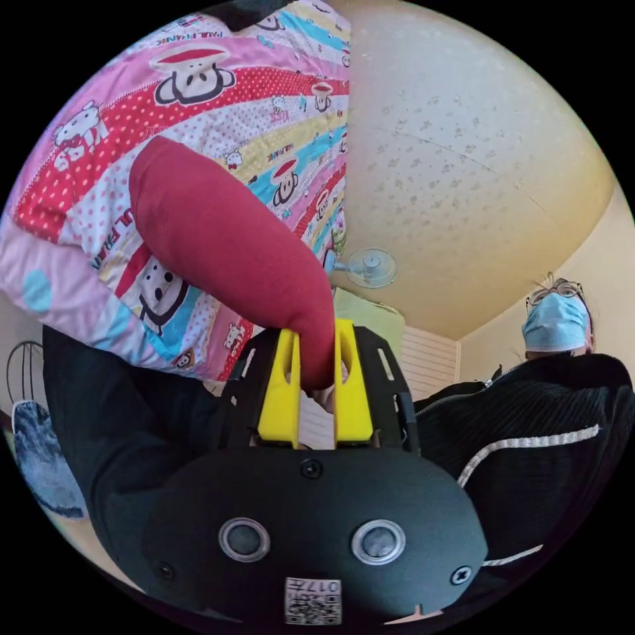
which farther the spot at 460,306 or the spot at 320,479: the spot at 460,306
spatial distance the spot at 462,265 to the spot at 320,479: 2.44 m
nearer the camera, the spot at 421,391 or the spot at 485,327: the spot at 485,327
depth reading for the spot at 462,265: 1.70 m
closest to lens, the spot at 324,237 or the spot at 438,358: the spot at 324,237
